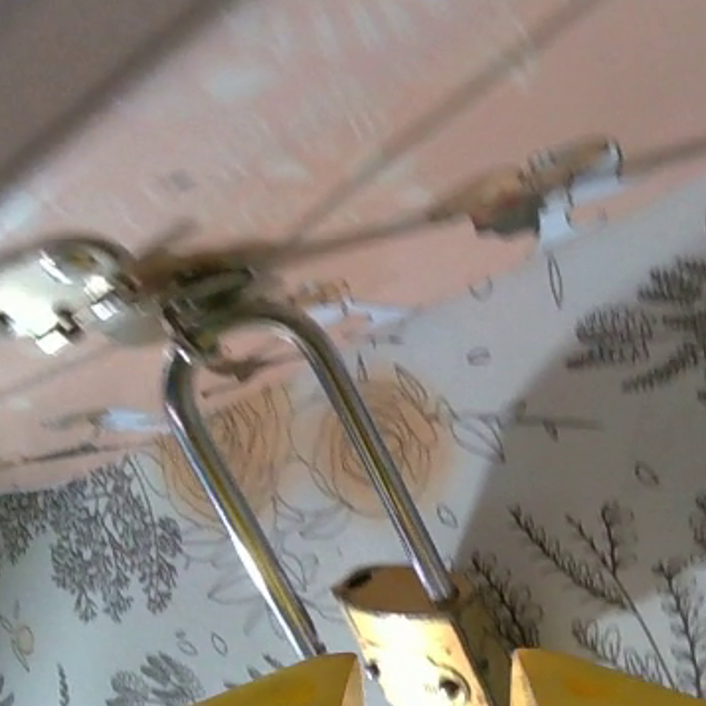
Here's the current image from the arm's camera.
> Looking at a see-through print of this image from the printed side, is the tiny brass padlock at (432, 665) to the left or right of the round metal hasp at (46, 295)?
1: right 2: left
1
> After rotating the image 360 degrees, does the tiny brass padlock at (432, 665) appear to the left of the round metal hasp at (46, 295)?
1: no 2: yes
1
